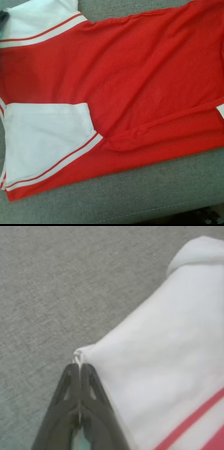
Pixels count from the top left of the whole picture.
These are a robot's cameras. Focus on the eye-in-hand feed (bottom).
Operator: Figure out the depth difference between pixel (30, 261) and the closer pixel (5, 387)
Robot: Around 1.2 in, I think.
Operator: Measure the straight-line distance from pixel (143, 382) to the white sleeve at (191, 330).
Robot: Straight line: 1.3 in.
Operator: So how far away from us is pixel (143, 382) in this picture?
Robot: The depth is 3.8 in.
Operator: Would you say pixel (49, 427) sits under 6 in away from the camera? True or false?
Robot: true
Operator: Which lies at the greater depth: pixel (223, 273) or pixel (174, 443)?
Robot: I think pixel (223, 273).
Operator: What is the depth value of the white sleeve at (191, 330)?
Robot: Looks like 4.2 in.
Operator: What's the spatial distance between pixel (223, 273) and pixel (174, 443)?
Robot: My estimate is 3.3 in.
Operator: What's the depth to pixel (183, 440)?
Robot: It's about 3.7 in away.
